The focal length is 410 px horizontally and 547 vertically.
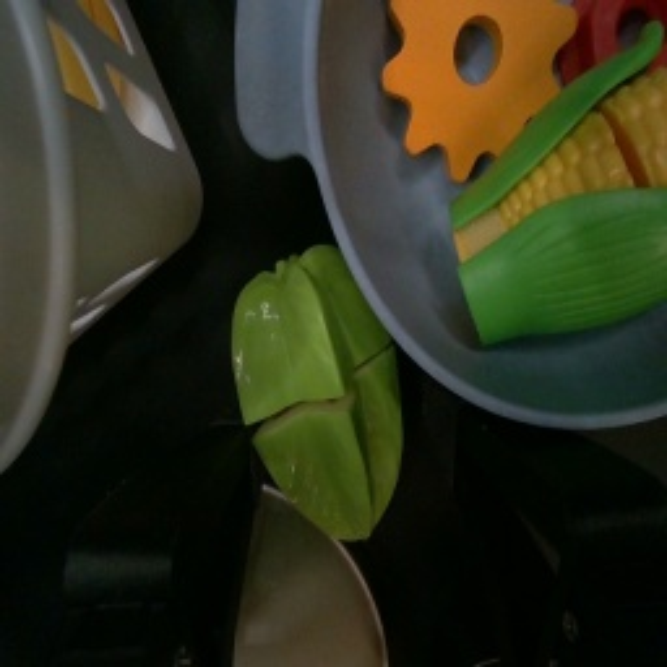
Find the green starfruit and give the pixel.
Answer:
[319,392]

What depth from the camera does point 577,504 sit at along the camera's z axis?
0.236ft

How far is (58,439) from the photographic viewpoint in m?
0.186

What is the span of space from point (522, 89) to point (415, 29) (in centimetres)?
3.4

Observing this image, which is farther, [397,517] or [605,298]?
[397,517]

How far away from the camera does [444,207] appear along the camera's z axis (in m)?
0.132

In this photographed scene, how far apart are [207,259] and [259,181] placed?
31mm

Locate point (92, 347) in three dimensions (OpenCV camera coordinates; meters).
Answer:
(-0.103, 0.004, 0.173)

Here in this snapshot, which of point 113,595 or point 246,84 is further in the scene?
point 246,84

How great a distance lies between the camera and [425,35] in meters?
0.118

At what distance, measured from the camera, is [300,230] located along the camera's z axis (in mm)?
148

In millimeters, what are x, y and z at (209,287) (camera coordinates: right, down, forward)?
(-49, -14, 159)

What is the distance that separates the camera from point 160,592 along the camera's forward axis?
0.225ft

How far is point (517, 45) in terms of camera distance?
116 millimetres

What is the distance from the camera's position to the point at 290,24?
9.9cm

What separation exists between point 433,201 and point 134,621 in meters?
0.115

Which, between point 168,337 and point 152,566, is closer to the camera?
point 152,566

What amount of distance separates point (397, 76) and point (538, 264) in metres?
0.058
